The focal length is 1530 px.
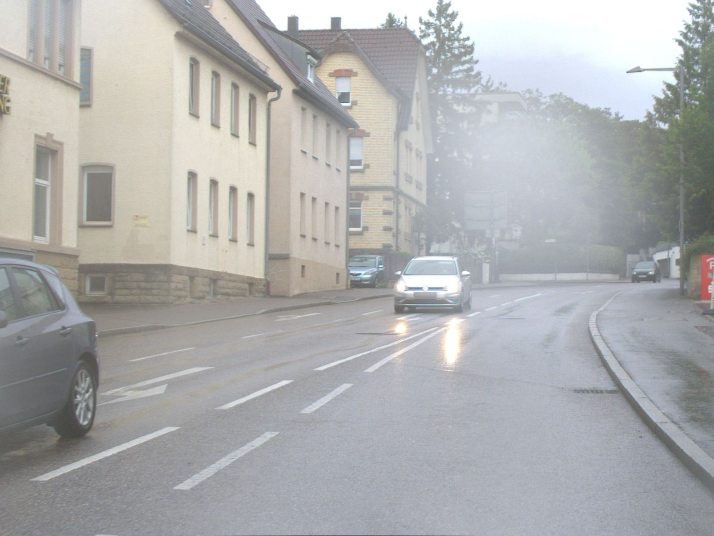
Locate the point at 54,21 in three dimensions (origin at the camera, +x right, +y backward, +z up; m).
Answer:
(-6.06, -30.55, 4.91)

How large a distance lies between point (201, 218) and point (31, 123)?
11.6m

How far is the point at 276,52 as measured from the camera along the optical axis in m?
52.8

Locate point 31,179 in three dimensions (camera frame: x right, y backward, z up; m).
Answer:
(-6.27, -29.38, 1.70)

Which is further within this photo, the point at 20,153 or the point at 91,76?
the point at 91,76

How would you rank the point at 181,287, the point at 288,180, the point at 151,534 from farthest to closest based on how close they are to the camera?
the point at 288,180 → the point at 181,287 → the point at 151,534

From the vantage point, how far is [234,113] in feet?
143

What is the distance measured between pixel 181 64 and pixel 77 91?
7.85m

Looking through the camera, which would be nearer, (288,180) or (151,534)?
(151,534)

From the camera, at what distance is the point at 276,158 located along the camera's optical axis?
48.4 metres

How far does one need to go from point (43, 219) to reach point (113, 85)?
10270mm

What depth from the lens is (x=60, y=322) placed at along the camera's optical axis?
1167cm

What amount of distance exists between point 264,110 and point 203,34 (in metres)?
8.20

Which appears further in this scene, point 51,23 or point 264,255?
point 264,255

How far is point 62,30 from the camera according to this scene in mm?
31193

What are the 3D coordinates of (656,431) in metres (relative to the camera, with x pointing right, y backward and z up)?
(2.55, -13.06, -1.38)

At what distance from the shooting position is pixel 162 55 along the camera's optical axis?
39346mm

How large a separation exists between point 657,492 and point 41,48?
72.8 feet

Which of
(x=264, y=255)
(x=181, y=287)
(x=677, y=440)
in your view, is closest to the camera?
(x=677, y=440)

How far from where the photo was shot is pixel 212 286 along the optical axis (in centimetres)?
4133

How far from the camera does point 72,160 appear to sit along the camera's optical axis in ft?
104

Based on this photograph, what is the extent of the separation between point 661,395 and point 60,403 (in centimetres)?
679

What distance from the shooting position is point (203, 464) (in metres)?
10.6
